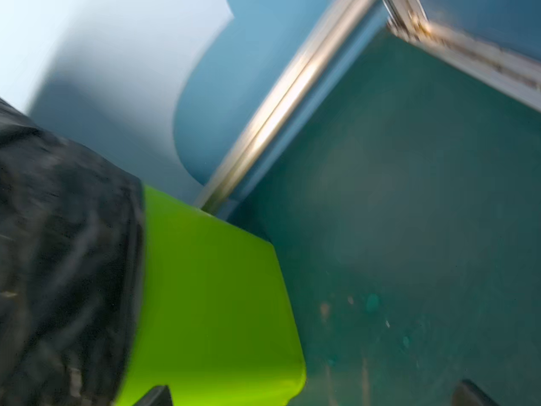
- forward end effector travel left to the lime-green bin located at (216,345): 14.5 cm
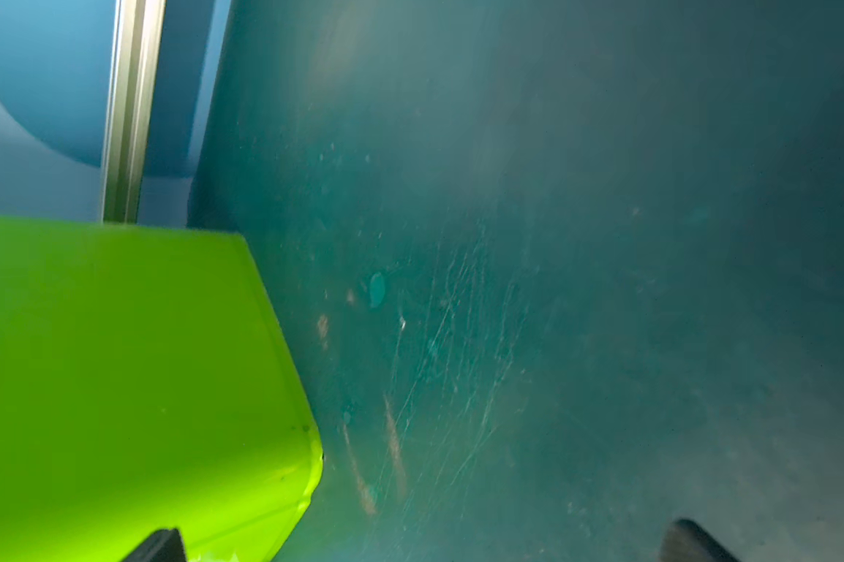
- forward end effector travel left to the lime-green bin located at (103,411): 15.7 cm
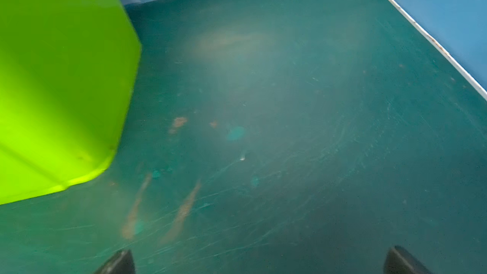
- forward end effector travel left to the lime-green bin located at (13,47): 10.0 cm
